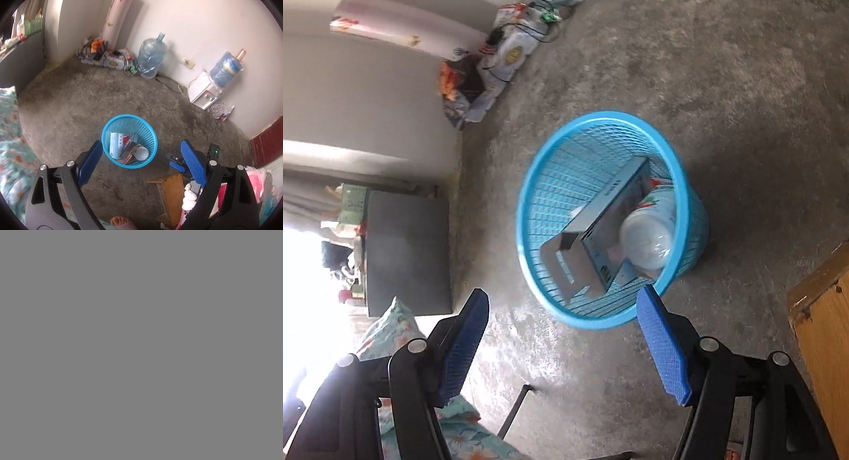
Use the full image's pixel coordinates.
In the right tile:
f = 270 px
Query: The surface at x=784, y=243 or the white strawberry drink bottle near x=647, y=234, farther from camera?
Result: surface at x=784, y=243
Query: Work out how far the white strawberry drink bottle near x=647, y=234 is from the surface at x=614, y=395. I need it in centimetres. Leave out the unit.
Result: 41.9
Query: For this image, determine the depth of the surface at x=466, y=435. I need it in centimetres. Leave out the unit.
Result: 30.4
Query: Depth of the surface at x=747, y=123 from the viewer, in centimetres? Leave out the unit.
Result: 34.3
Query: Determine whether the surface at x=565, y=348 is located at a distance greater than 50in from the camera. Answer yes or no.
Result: no
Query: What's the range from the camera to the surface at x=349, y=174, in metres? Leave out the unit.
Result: 0.969
